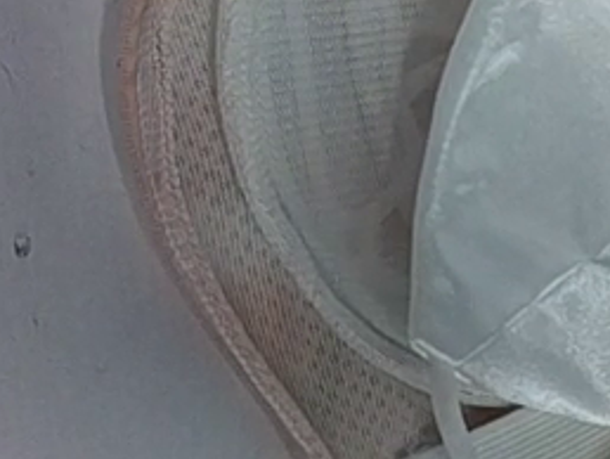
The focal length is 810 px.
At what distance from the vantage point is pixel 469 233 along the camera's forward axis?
153mm

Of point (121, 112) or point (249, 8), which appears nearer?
point (249, 8)

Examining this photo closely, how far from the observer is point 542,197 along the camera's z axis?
0.151 m

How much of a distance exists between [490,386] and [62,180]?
98 millimetres

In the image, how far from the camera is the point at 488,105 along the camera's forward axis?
0.153 meters

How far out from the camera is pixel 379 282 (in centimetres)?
16.0

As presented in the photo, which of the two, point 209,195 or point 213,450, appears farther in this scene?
point 213,450

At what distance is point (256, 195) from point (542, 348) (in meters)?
0.061

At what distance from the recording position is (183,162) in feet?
0.481

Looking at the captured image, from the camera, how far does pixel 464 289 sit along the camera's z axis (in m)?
0.152

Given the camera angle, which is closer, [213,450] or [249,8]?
[249,8]

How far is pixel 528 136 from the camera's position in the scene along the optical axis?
0.497 ft

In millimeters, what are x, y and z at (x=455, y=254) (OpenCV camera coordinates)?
(29, 5, 153)

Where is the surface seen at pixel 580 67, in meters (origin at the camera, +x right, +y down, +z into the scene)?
(0.053, -0.032, 0.148)

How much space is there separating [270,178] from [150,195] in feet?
0.075

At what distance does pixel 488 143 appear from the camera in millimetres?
153

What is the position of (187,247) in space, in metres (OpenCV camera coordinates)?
(-0.022, 0.003, 0.149)

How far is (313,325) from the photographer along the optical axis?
15.5 cm

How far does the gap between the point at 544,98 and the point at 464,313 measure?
4.5 centimetres

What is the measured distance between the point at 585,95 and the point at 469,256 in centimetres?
3.9

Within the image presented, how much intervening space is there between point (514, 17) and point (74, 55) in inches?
3.68
